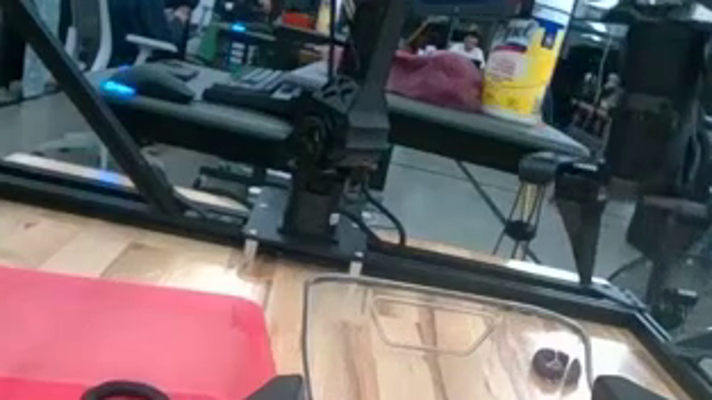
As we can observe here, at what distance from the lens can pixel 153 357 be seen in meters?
0.448

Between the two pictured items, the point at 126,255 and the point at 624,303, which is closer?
the point at 126,255

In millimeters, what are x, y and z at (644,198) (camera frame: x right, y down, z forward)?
(211, 0, 533)

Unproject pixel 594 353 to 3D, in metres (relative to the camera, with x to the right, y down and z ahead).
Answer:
(0.233, 0.149, 0.696)

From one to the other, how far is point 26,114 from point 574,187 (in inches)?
172.87

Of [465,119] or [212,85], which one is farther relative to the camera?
[212,85]

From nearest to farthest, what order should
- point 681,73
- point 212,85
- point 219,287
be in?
1. point 681,73
2. point 219,287
3. point 212,85

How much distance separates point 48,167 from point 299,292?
1.112 ft

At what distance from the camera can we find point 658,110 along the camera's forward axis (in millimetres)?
517

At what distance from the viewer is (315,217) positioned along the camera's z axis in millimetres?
757

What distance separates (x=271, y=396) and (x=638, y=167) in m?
0.490

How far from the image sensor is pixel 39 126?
421.7cm

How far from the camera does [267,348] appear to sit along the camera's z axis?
410mm

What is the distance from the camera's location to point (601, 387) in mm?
99

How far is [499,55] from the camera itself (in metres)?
1.184

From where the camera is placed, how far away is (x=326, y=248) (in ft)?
2.464

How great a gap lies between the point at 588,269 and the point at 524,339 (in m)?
0.133

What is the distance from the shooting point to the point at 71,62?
725 mm

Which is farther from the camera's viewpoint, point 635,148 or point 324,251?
point 324,251

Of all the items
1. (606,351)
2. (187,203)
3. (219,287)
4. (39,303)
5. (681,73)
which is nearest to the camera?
(39,303)

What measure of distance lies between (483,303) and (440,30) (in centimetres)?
75.6

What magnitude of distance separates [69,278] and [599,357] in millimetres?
486

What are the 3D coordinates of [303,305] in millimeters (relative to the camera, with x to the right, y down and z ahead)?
(-46, 94, 646)
